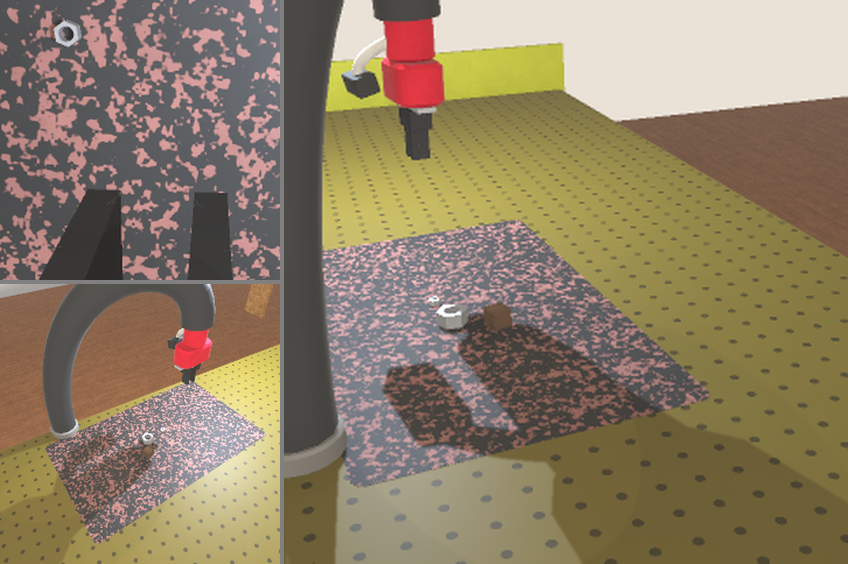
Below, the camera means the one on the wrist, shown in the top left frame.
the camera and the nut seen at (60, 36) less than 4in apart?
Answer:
Nope
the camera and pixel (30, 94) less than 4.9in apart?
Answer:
Nope
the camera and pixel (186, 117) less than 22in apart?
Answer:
Yep
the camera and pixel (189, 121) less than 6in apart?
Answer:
Nope
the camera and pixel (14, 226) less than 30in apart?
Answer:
Yep
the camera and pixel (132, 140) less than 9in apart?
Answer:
Nope
